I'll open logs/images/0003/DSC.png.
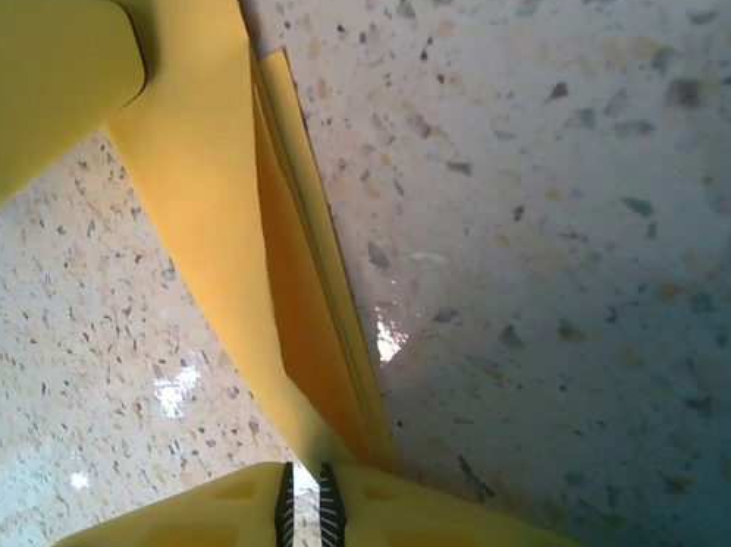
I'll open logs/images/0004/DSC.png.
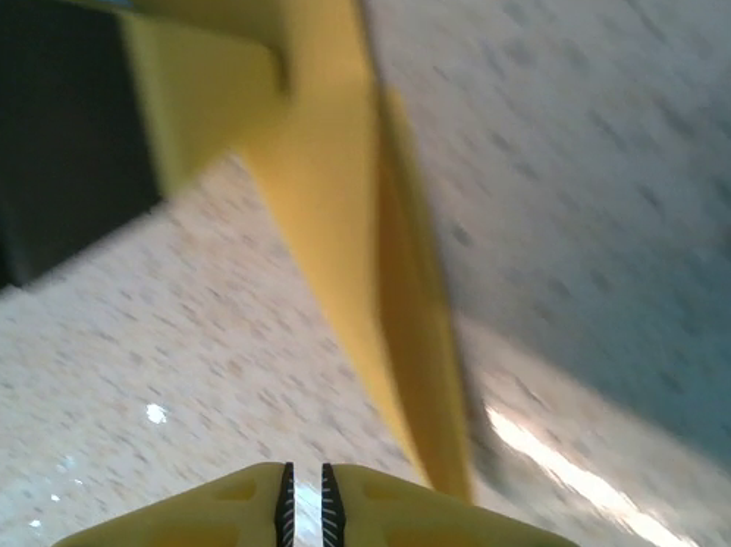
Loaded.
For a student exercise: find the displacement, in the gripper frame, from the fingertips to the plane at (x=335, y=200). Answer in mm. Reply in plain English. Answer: That's 6 millimeters to the right, 30 millimeters up and 58 millimeters forward.
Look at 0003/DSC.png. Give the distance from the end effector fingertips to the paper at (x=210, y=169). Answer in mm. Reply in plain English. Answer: 56 millimeters away.
